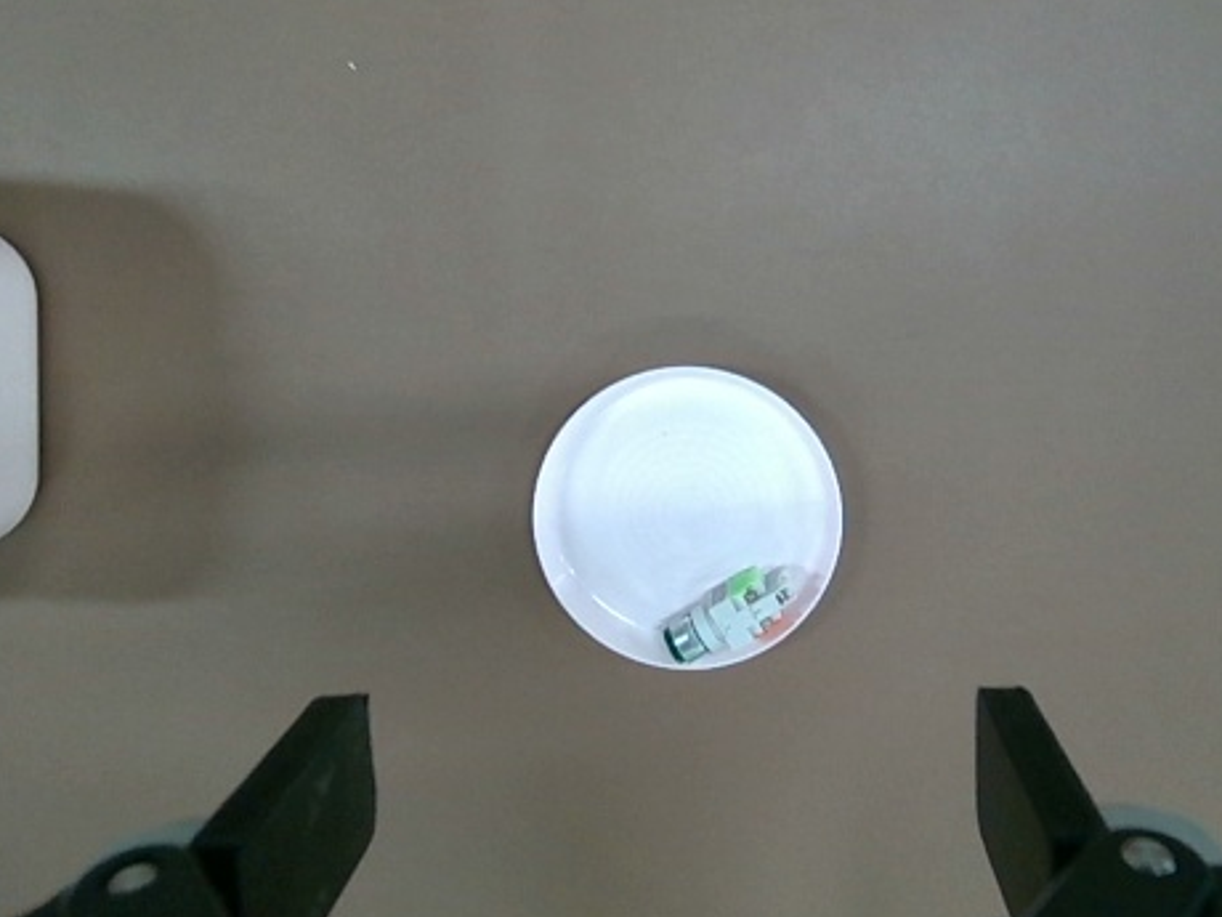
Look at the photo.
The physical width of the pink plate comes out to 0.186 metres.
